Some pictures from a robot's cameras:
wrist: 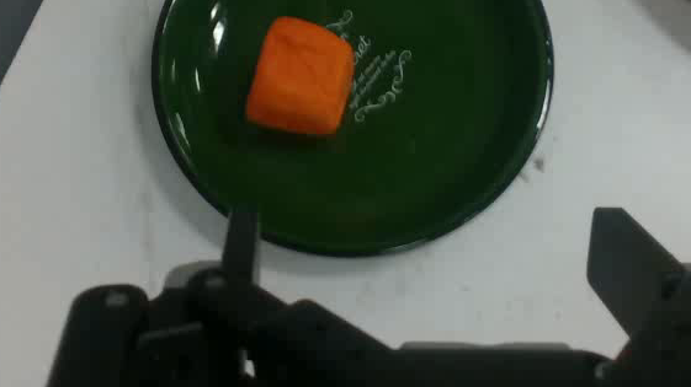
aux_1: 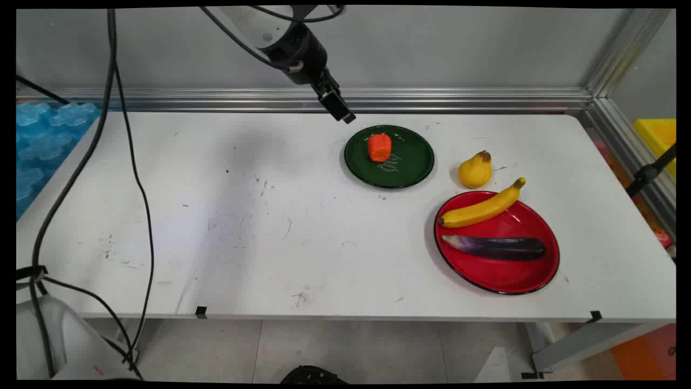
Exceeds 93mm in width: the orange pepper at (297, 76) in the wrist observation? no
